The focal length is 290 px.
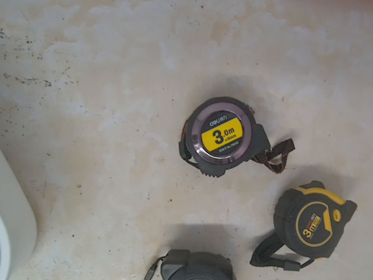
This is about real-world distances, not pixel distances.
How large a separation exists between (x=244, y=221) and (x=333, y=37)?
0.189 metres

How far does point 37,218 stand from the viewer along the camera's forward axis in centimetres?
27.4

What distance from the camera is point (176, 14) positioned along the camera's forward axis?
275mm

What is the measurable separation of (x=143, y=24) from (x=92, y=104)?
0.261ft

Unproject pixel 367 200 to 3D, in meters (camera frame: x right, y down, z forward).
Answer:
(0.188, 0.058, 0.268)

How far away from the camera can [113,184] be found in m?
0.274

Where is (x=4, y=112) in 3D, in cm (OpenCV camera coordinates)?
(-14.8, -1.8, 27.6)

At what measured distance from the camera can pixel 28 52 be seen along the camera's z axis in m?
0.276

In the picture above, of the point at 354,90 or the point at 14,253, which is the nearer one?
the point at 14,253

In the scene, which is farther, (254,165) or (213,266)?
(254,165)

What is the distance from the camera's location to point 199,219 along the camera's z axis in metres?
0.272

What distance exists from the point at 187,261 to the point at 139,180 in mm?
81

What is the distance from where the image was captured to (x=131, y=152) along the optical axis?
10.78 inches

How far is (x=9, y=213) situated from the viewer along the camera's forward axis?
0.227 metres

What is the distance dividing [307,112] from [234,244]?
0.140 m

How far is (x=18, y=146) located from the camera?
275 mm

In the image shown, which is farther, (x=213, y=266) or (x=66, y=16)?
(x=66, y=16)

